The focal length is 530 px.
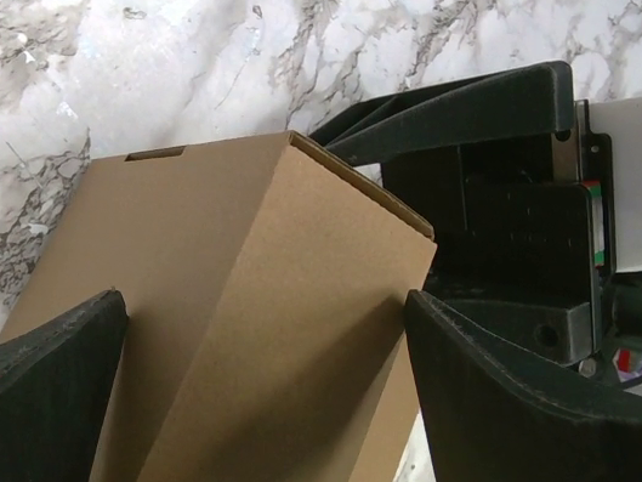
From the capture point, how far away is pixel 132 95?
0.284 m

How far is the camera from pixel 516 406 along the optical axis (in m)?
0.081

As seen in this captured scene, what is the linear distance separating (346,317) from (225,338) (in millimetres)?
34

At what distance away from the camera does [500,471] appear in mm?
87

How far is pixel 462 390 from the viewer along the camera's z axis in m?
0.105

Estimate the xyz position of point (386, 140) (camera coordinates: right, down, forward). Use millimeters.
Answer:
(23, -36, 190)

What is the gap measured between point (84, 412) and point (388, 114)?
0.163 meters

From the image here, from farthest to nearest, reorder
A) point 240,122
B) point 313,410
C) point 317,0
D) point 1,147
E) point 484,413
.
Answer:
point 317,0
point 240,122
point 1,147
point 313,410
point 484,413

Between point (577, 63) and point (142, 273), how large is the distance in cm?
52.3

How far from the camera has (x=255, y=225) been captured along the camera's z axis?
0.125 meters

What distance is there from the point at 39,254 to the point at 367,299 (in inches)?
7.70

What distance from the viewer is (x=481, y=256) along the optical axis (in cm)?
21.4

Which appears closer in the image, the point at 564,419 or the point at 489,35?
the point at 564,419

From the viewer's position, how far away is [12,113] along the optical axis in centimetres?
25.0

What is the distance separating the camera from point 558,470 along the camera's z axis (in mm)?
70

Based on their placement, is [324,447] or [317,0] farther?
[317,0]

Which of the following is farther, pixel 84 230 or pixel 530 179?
pixel 84 230

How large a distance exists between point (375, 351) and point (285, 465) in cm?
3.8

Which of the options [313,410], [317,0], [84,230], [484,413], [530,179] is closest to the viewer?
[484,413]

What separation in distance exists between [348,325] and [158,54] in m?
0.221

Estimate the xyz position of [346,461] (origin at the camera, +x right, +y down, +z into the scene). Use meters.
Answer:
(0.007, 0.060, 0.145)

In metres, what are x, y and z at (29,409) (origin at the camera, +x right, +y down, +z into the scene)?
(-0.052, 0.030, 0.091)

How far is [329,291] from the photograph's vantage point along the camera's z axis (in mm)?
137
